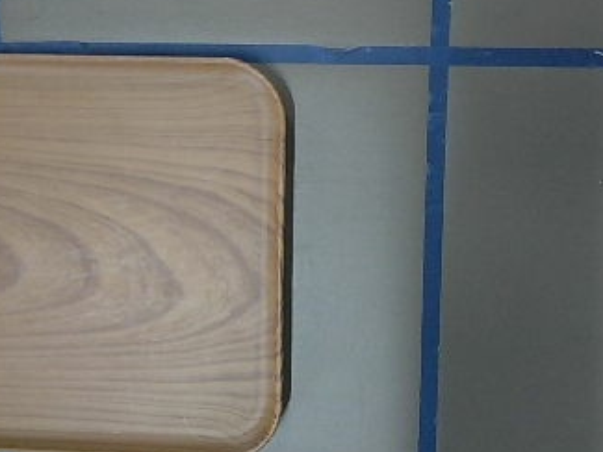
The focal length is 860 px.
> What's the range from the camera to the point at (214,299)? Reply in plain English.
485 millimetres from the camera.
> What's the range from the camera to the point at (481,167)? Reply in plain English.
461 millimetres from the camera.
> What's the range from the camera to the point at (269,243)? Reply in plain English.
477 millimetres from the camera.
> What's the range from the camera to the point at (12,432)? Reply in plain English.
510 millimetres from the camera.
> What's the range from the camera to the point at (214,269)? Reply in plain English.
482 millimetres from the camera.
> What's the range from the camera to the point at (574,223)? Reply in plain English.
462 millimetres from the camera.
